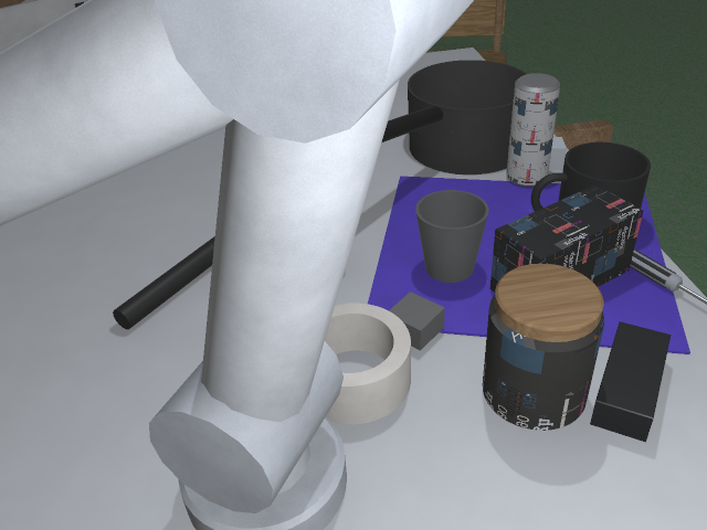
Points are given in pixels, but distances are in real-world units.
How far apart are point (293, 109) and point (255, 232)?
0.09m

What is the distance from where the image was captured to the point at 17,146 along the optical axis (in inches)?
12.33

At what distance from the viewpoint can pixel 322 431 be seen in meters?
0.55

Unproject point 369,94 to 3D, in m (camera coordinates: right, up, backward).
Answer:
(0.006, 0.060, -0.243)

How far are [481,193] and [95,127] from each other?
2.102ft

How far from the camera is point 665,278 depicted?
0.70m

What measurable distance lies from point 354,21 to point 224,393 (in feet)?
0.89

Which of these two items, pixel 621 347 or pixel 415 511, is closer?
pixel 415 511

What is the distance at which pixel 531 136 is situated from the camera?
2.750 feet

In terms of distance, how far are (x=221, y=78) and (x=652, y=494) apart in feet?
1.50

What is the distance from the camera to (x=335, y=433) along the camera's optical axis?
0.55 meters

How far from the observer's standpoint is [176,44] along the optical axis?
26.7 cm

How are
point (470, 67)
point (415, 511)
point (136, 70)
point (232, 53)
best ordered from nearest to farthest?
point (232, 53) → point (136, 70) → point (415, 511) → point (470, 67)

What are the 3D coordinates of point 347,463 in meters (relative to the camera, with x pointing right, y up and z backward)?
(-0.005, -0.163, -0.563)

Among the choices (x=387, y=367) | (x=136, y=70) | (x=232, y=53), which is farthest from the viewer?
(x=387, y=367)

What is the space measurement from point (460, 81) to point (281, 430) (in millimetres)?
711

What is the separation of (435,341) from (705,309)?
27.4cm

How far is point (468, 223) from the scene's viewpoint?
2.451ft

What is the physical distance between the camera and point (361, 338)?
656 mm

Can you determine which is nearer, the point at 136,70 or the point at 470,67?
the point at 136,70

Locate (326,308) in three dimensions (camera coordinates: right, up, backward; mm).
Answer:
(-15, -25, -387)

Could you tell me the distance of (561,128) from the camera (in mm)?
2010

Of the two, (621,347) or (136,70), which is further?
(621,347)
